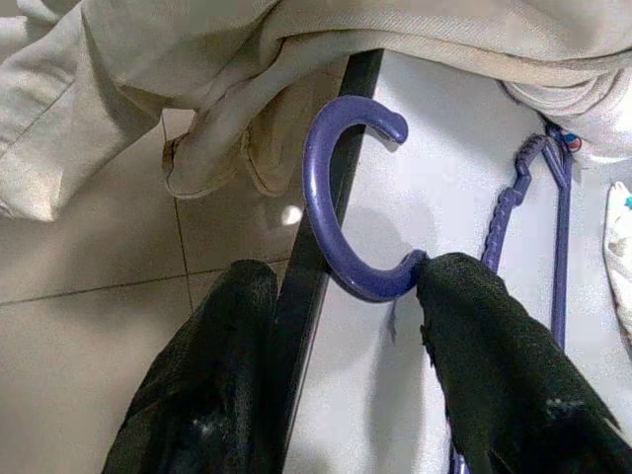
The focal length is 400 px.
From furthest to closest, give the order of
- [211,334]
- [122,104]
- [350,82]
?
[122,104], [350,82], [211,334]

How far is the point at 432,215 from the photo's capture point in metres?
0.13

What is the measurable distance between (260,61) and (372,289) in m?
0.10

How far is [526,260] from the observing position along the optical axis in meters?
0.18

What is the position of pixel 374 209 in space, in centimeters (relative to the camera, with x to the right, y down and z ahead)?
(1.8, -0.7, 10.9)

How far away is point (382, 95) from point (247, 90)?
0.07 m

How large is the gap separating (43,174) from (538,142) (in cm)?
27.6

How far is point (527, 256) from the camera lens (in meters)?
0.18

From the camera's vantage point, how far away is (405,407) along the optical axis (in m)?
0.11

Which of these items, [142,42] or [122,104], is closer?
[142,42]

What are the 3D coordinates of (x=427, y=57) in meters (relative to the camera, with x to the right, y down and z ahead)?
(0.037, -0.057, 0.126)

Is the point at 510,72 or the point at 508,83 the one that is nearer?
the point at 510,72

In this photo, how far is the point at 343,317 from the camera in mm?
95

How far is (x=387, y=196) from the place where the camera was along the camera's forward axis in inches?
4.49

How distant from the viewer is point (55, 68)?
0.20m

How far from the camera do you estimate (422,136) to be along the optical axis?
0.431ft

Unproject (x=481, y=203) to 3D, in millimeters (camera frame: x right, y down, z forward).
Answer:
(68, -13, 156)

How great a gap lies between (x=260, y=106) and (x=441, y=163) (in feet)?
0.26

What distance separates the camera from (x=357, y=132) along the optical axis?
4.29 inches

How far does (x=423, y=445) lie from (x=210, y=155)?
0.17 meters

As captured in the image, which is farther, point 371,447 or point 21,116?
point 21,116

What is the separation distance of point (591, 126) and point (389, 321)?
0.570 ft

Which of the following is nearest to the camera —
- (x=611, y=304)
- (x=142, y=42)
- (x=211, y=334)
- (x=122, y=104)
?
(x=211, y=334)
